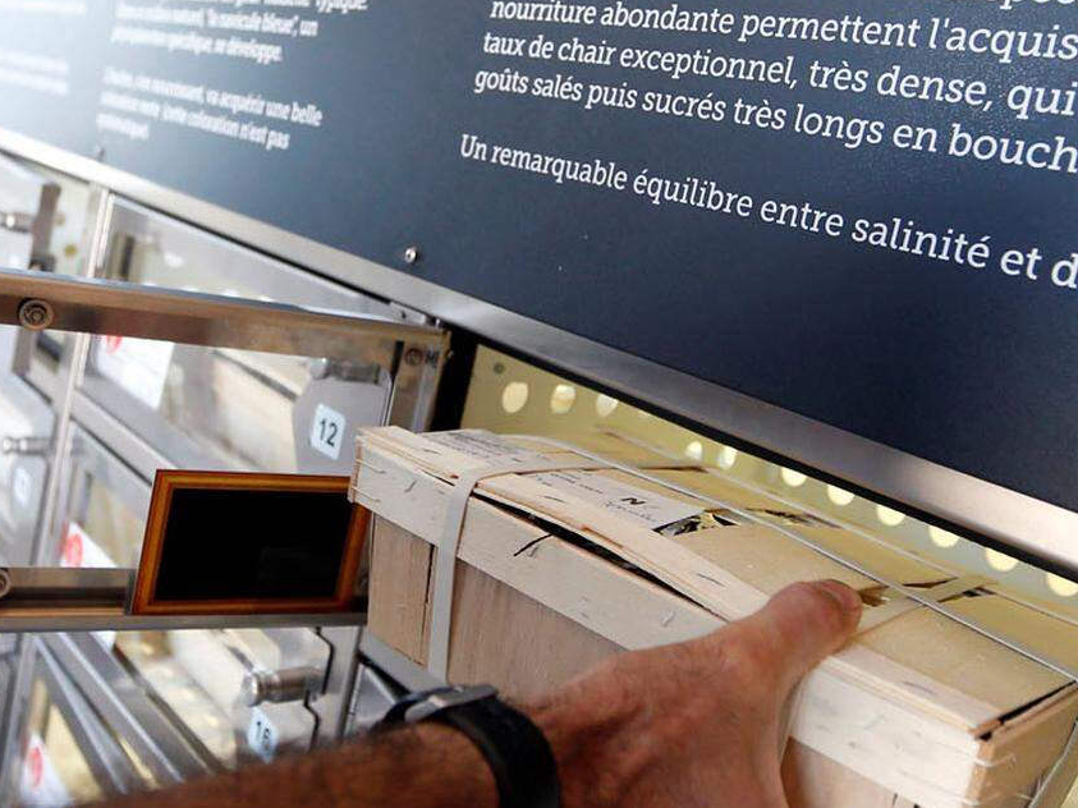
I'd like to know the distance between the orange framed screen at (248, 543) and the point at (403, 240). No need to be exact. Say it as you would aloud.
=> Two hundred forty-nine millimetres.
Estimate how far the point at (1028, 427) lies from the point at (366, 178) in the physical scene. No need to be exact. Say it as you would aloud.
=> Four hundred thirty-eight millimetres.
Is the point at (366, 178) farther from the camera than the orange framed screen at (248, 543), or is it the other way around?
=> The point at (366, 178).
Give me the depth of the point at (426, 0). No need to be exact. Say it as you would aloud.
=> Eight hundred sixty millimetres.
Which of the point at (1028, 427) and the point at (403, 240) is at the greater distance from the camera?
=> The point at (403, 240).
